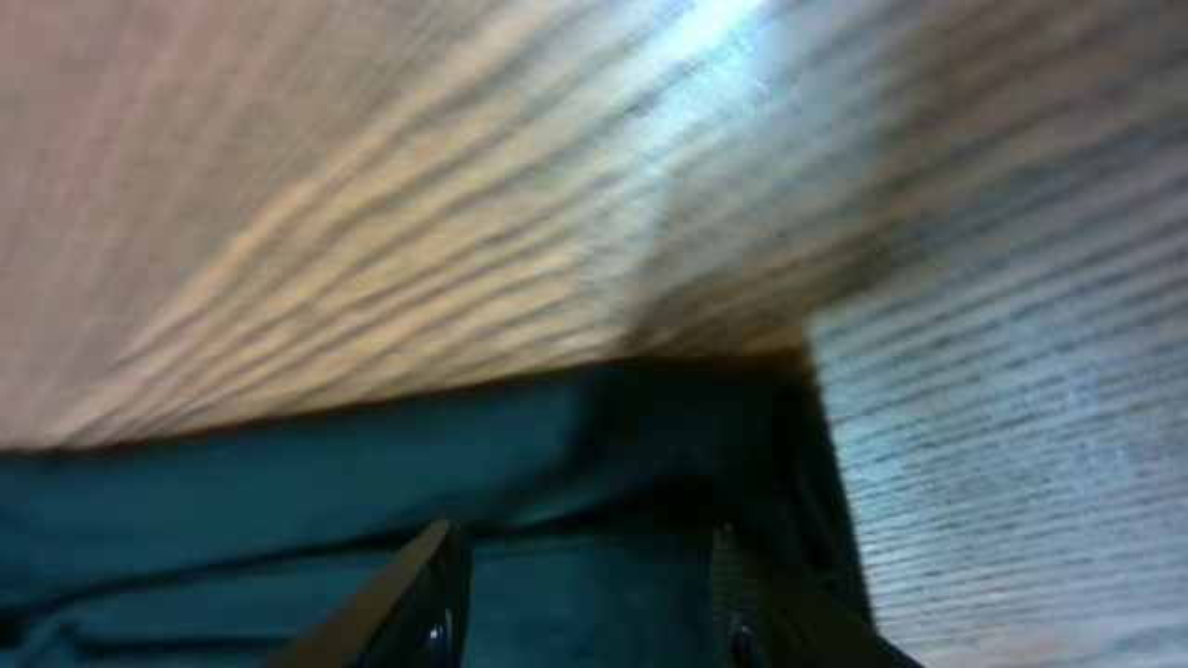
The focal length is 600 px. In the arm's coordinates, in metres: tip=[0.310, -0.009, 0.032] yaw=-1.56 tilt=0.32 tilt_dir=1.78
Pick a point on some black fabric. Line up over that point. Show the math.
Black fabric: pixel (188, 546)
Spot straight below the gripper: (649, 408)
Error right in the image ≈ -0.173 m
Error up in the image ≈ -0.104 m
Image right, in the arm's axes = (cos(yaw), sin(yaw)) = (cos(-1.56), sin(-1.56)) = (0.011, -1.000)
Image up, in the arm's axes = (-sin(yaw), cos(yaw)) = (1.000, 0.011)
Move = error right * image right + error up * image up = -0.173 * (0.011, -1.000) + (-0.104) * (1.000, 0.011) = (-0.106, 0.172) m
Target = tip + move = (0.310, -0.009) + (-0.106, 0.172) = (0.204, 0.163) m
Distance to move = sqrt((-0.106)^2 + 0.172^2) = 0.202 m
Already lined up (within 0.02 m)? 0.202 >= 0.02, so no
